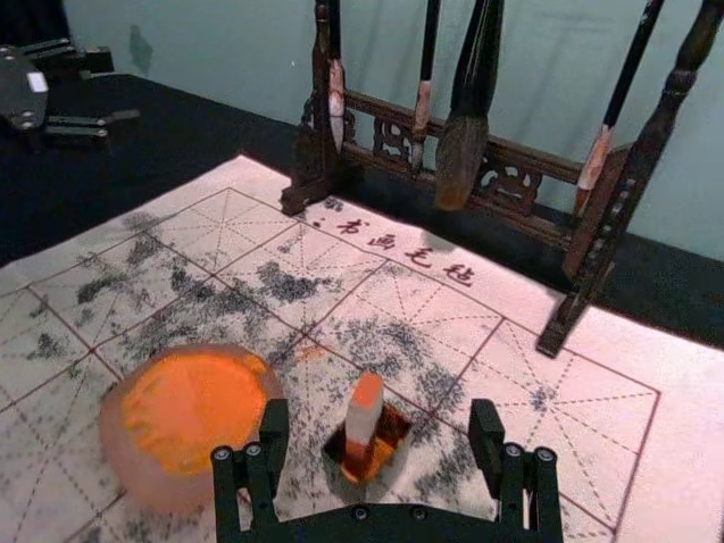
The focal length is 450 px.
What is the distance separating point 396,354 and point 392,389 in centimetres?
2.5

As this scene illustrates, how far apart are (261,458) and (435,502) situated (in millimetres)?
122

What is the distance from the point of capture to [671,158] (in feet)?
1.148

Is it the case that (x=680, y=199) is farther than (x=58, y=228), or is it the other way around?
(x=58, y=228)

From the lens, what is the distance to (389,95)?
18.67 inches

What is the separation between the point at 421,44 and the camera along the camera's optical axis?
42.7cm

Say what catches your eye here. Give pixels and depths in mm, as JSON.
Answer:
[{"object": "block", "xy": [363, 422], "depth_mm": 178}]

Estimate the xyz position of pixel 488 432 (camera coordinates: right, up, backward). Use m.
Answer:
(0.041, -0.053, -0.147)

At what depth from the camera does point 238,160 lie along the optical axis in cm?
49.5

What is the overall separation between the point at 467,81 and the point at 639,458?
22.9cm

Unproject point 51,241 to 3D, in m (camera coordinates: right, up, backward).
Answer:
(-0.269, 0.026, -0.382)

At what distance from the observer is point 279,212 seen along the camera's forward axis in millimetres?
417

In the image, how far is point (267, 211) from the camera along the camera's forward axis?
419mm

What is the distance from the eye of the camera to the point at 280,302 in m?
0.327

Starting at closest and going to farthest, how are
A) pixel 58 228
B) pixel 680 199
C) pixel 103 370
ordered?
pixel 103 370 < pixel 680 199 < pixel 58 228

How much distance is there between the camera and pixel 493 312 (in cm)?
31.6

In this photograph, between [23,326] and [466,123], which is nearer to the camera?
[466,123]

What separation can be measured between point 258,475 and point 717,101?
0.384 meters
